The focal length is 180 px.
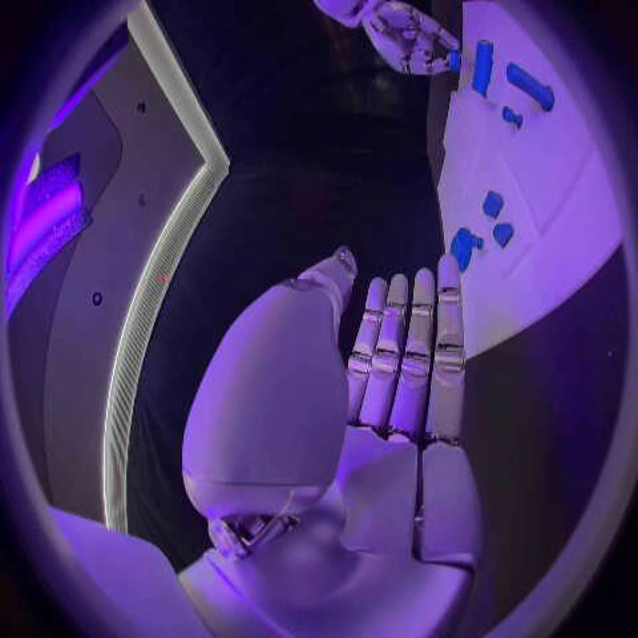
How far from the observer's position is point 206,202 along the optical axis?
3.951ft

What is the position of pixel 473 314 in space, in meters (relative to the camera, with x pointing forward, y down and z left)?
(0.190, -0.005, -0.207)

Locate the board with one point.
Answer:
[533, 198]

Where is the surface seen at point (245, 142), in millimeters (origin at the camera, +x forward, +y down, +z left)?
(1140, -1168, 627)

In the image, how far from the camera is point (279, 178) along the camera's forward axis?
39.69 inches

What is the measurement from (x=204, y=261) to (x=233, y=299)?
1.374ft

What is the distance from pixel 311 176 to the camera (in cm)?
91.3

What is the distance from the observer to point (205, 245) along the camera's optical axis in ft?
3.435

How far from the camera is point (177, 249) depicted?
1.058 m

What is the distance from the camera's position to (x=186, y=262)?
3.477ft

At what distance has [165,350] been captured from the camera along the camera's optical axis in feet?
2.943

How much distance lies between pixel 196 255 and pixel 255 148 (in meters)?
0.828

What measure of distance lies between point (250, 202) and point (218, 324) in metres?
0.663

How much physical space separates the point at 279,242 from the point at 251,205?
1.327ft

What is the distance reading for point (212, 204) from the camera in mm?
1210

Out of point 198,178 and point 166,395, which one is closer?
point 166,395
